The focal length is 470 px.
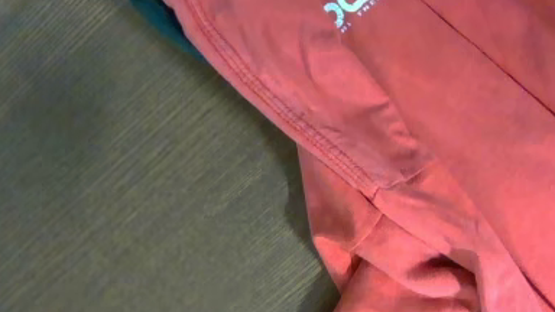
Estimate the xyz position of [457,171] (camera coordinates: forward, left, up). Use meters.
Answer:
(0.248, -0.096, -0.008)

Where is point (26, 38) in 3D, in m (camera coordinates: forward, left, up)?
(0.316, 0.166, 0.078)

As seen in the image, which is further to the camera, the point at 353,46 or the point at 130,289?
the point at 130,289

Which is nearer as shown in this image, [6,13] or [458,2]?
[458,2]

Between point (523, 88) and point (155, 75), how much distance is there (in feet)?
0.718

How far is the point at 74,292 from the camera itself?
305mm

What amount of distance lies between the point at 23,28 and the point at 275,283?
0.236 metres

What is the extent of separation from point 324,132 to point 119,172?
14.3 centimetres

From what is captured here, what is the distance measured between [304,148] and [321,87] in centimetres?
3.3

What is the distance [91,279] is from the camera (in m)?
0.305

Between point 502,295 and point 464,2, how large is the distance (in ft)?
0.517

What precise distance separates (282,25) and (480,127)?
0.386 feet

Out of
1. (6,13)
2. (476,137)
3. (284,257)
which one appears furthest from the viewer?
(6,13)

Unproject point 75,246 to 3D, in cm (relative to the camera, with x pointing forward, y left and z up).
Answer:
(30.7, 13.1, -5.9)

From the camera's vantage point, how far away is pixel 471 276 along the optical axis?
256 millimetres

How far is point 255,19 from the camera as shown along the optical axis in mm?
246

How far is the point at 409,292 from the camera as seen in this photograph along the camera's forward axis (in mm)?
262

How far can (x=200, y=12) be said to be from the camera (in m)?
0.248

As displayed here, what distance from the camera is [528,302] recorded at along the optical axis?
0.249m

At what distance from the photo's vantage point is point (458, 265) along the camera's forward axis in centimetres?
25.8

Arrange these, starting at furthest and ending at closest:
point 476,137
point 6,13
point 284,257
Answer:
1. point 6,13
2. point 284,257
3. point 476,137

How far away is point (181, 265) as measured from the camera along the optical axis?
0.985 feet

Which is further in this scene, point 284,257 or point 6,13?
point 6,13
